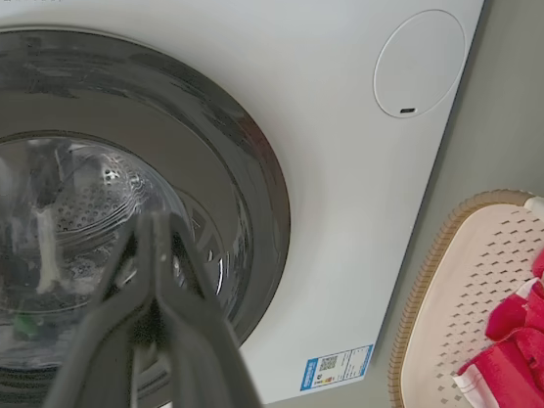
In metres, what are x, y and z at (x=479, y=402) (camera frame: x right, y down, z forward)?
(0.196, 0.192, 0.534)

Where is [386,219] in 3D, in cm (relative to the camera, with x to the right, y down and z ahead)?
(12.8, 1.7, 61.5)

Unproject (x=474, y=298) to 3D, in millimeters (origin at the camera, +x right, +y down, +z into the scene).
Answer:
(179, 86, 502)

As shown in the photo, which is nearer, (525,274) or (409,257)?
(525,274)

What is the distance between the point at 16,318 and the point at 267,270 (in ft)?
0.93

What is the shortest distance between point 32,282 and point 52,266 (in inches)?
1.11

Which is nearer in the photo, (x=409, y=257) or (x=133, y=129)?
(x=133, y=129)

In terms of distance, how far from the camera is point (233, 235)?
50.0 cm

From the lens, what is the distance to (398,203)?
60.8 cm

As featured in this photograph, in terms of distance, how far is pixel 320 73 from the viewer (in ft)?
1.55

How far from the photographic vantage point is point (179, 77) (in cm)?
38.0

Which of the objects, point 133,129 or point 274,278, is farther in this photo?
point 274,278

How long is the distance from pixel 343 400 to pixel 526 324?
1.526 feet

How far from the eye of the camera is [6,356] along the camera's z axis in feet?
1.65

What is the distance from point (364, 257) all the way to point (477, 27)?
0.28m

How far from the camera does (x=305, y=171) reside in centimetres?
52.6

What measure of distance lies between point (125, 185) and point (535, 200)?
32.6 centimetres

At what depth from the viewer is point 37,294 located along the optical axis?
492 millimetres

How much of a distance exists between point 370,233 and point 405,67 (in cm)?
19.9

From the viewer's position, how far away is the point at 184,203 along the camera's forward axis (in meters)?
0.46

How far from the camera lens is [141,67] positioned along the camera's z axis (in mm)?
357
